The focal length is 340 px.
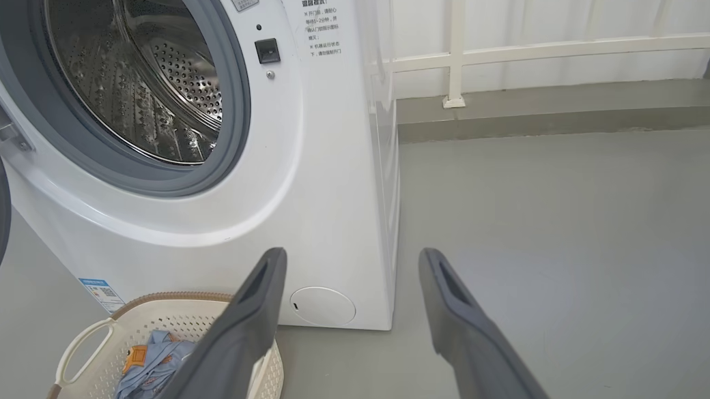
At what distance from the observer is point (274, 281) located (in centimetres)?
8.1

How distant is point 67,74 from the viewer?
42.7cm

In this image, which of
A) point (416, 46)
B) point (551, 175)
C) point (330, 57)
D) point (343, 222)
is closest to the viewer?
point (330, 57)

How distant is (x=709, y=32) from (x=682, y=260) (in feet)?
2.418

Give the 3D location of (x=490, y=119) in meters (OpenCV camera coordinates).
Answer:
(0.397, -0.233, 1.003)

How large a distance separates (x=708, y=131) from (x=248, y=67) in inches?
47.17

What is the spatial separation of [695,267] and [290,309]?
2.170 ft

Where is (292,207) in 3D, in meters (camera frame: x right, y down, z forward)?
(-0.073, 0.010, 0.393)

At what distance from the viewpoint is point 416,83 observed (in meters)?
1.080

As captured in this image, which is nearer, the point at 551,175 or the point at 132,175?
the point at 132,175

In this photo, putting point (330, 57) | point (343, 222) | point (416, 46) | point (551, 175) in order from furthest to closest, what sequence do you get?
point (416, 46), point (551, 175), point (343, 222), point (330, 57)

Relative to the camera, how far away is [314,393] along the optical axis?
1.532 ft

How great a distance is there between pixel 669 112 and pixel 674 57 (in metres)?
0.194

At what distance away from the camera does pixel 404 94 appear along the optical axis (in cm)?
110.3

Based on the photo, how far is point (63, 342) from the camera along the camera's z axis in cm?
60.6

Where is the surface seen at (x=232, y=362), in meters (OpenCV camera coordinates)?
(-0.023, 0.030, 0.060)

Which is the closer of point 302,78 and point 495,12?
point 302,78

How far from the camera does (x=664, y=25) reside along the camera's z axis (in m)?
0.883

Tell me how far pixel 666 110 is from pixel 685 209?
41.8 cm

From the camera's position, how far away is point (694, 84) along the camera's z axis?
3.178 feet

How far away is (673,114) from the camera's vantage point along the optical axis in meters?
0.923

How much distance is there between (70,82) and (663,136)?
4.291 ft

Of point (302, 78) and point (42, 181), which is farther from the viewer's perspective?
point (42, 181)
